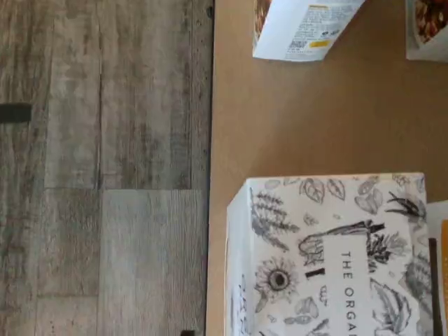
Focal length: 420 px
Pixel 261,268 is 18.2 cm above the work surface.
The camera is 32.8 cm above the work surface.
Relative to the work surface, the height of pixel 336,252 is 18.5 cm.
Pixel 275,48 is 2.6 cm above the work surface.
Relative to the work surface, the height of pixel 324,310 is 18.6 cm.
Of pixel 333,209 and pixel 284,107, pixel 284,107 is lower.
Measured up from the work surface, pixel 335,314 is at 18.6 cm.
